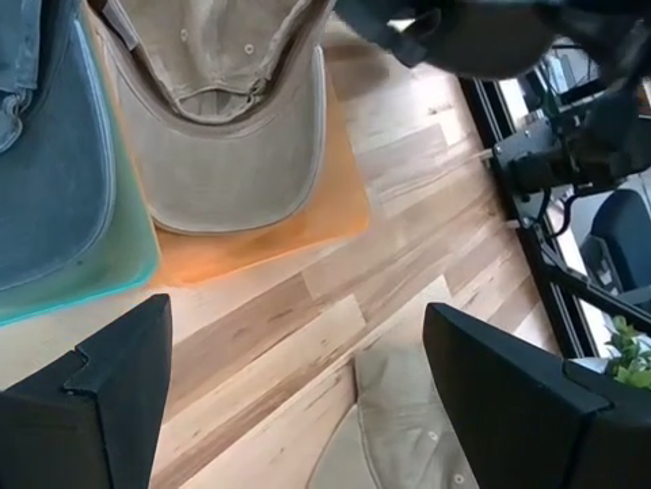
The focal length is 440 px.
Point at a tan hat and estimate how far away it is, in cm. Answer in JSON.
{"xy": [224, 113], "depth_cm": 35.9}
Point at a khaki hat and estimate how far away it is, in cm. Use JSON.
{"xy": [393, 448], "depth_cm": 37.3}
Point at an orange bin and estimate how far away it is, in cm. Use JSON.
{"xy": [201, 258], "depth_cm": 35.0}
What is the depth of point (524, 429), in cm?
7.0
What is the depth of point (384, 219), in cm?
49.3
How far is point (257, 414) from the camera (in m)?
0.354
